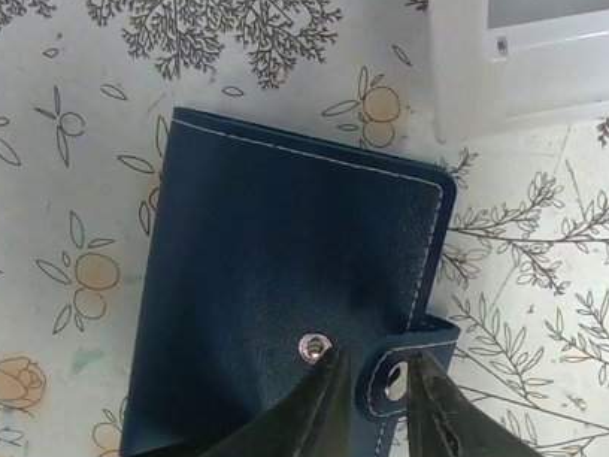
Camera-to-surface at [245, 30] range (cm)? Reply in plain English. About 18.1 cm from the camera.
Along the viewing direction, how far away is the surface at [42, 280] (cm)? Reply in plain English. Around 19.6 cm.
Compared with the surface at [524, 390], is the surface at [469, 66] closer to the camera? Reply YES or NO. YES
